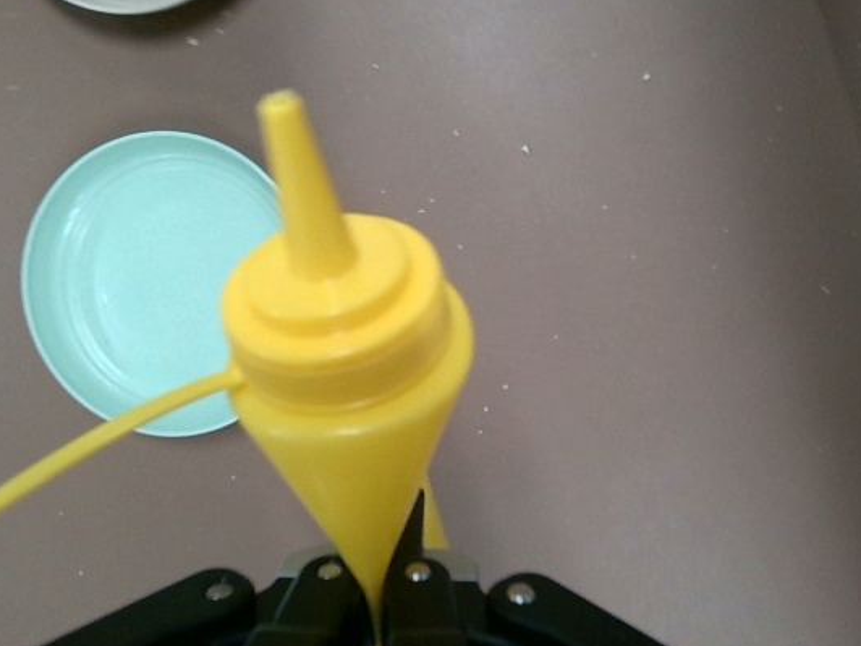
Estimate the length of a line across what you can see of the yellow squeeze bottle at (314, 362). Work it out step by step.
Actual size: about 5.0 cm
Edges: (238, 414), (443, 276)
Size in pixels = sqrt((443 - 238)^2 + (414 - 276)^2) = 247 px
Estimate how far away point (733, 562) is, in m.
0.410
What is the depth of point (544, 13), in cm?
40.0
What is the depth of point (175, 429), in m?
0.415
